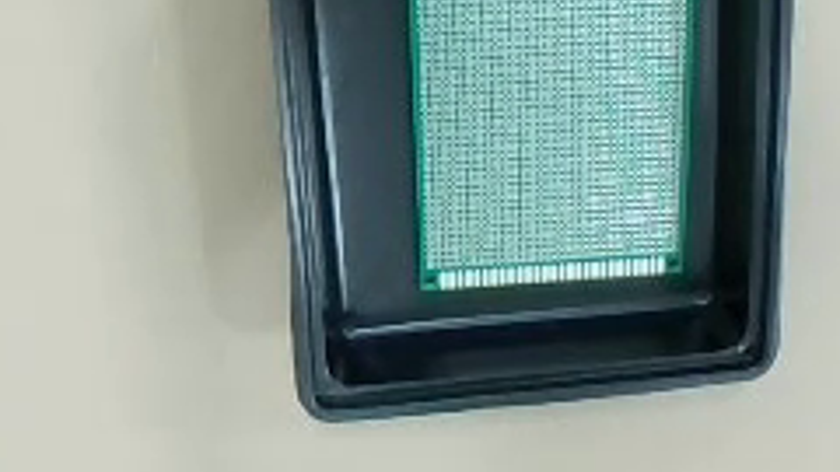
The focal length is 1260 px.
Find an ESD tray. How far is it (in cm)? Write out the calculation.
Location: (285, 68)
Edges: (279, 73), (788, 24)
Size in pixels = √((788 - 279)² + (73 - 24)²) = 511 px
Physical size ≈ 13.4 cm
Distance = focal length × physical size / size in pixels = 1260 × 13.4 / 511 = 33.0 cm
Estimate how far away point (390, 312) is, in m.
0.375
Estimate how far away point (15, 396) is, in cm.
39.0
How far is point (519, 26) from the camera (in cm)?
34.3
